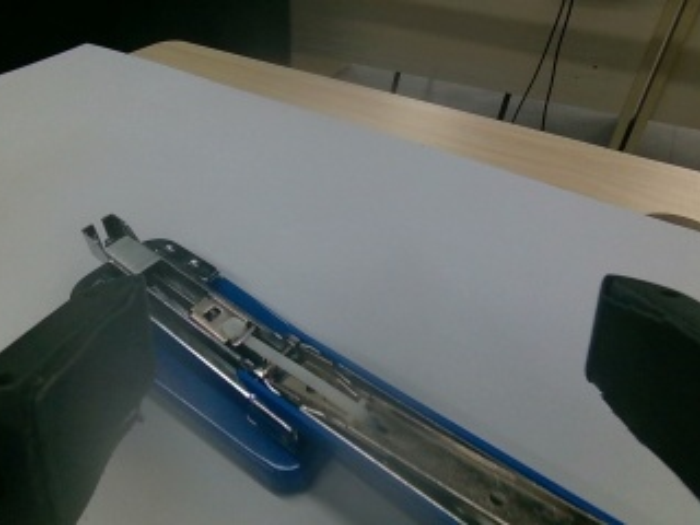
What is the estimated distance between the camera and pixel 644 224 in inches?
9.82

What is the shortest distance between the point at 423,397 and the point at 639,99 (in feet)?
4.23

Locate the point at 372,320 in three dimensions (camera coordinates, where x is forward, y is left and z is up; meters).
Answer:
(0.205, -0.010, -0.025)

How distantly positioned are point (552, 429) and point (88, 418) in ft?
0.50

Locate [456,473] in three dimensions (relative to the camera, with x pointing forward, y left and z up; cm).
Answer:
(12.2, -2.7, -5.4)

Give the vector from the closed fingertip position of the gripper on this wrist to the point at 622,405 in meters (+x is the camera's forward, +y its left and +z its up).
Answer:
(-0.026, -0.045, -0.019)

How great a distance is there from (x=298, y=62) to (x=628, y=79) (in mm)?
949

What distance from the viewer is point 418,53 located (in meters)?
1.35

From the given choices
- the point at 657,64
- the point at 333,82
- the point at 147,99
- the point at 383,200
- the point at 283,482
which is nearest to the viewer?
the point at 283,482

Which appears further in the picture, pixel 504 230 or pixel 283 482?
pixel 504 230

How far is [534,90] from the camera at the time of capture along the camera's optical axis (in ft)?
4.14

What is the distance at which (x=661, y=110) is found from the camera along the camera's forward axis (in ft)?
3.89

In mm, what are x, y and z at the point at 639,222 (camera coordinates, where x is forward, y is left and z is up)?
(252, -149, 21)

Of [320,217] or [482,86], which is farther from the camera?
[482,86]

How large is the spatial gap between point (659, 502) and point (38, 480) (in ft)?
0.56

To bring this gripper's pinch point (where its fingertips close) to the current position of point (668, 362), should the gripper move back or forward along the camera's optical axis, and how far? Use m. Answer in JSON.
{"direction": "back", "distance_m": 0.036}

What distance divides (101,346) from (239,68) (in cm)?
45.6

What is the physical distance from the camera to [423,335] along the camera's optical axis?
19.8 cm

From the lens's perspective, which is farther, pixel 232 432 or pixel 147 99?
pixel 147 99

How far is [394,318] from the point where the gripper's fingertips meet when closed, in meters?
0.10

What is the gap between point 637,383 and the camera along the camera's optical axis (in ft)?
0.27

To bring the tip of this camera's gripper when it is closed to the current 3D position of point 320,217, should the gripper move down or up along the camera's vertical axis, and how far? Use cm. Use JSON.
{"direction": "up", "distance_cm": 3.1}

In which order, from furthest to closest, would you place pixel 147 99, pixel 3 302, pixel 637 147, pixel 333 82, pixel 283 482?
pixel 637 147
pixel 333 82
pixel 147 99
pixel 3 302
pixel 283 482

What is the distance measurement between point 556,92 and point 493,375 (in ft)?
4.17

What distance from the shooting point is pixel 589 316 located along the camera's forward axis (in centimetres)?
20.5

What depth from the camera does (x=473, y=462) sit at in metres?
0.12

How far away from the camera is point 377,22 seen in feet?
4.42
